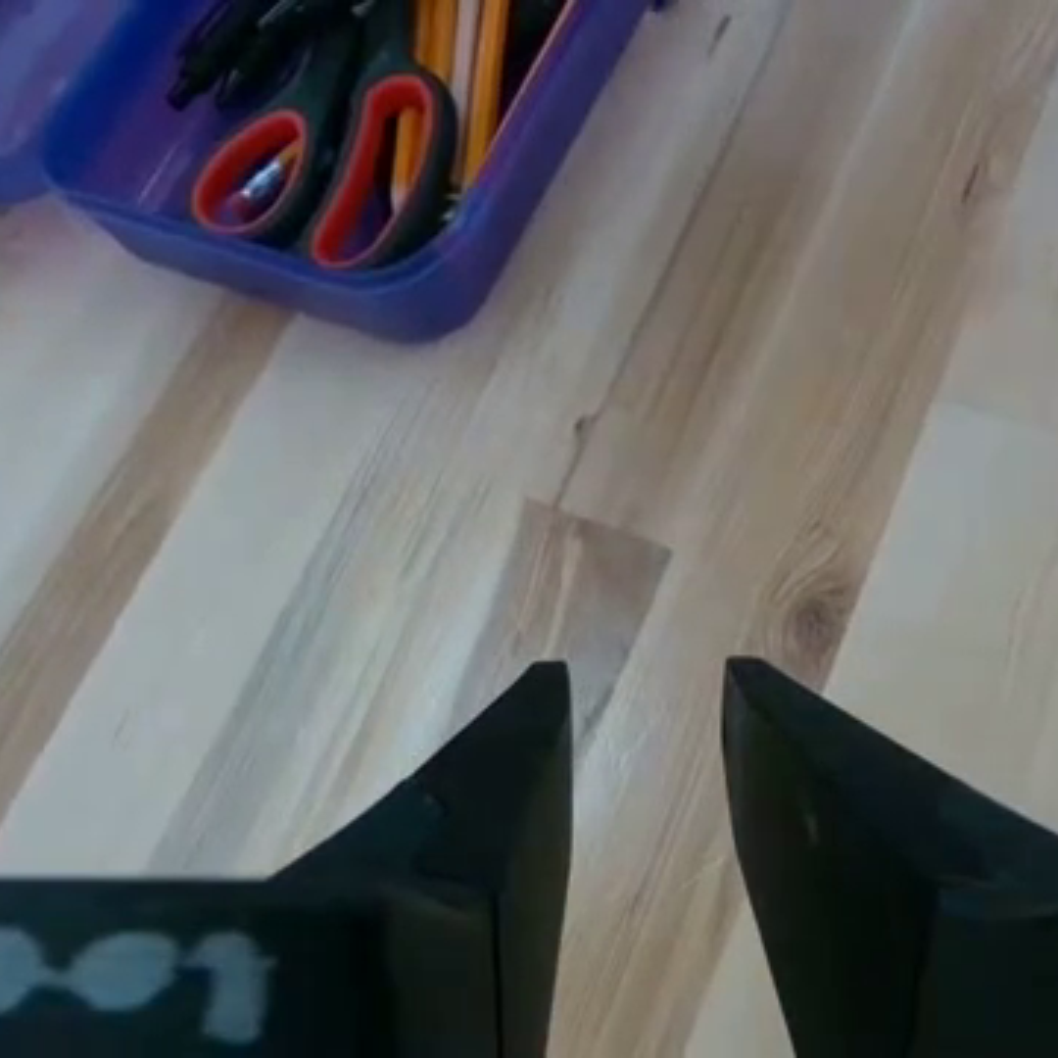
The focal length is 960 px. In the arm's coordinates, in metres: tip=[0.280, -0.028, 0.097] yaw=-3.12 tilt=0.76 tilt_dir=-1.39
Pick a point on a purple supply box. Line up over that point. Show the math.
Purple supply box: pixel (127, 148)
Spot straight below the gripper: (690, 815)
Error right in the picture: about -0.162 m
Error up in the picture: about 0.201 m
Picture right, in the arm's axes = (cos(yaw), sin(yaw)) = (cos(-3.12), sin(-3.12)) = (-1.000, -0.022)
Picture up, in the arm's axes = (-sin(yaw), cos(yaw)) = (0.022, -1.000)
Move = error right * picture right + error up * picture up = -0.162 * (-1.000, -0.022) + 0.201 * (0.022, -1.000) = (0.166, -0.197) m
Target = tip + move = (0.280, -0.028) + (0.166, -0.197) = (0.446, -0.225) m
Length of the move = sqrt(0.166^2 + (-0.197)^2) = 0.258 m
Lined up already (within 0.02 m)? 0.258 >= 0.02, so no
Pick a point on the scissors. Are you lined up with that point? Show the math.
Scissors: pixel (283, 192)
Spot straight below the gripper: (690, 815)
Error right in the picture: about -0.100 m
Error up in the picture: about 0.163 m
Picture right, in the arm's axes = (cos(yaw), sin(yaw)) = (cos(-3.12), sin(-3.12)) = (-1.000, -0.022)
Picture up, in the arm's axes = (-sin(yaw), cos(yaw)) = (0.022, -1.000)
Move = error right * picture right + error up * picture up = -0.100 * (-1.000, -0.022) + 0.163 * (0.022, -1.000) = (0.104, -0.161) m
Target = tip + move = (0.280, -0.028) + (0.104, -0.161) = (0.384, -0.189) m
Length of the move = sqrt(0.104^2 + (-0.161)^2) = 0.192 m
Lined up (within 0.02 m)? 0.192 >= 0.02, so no
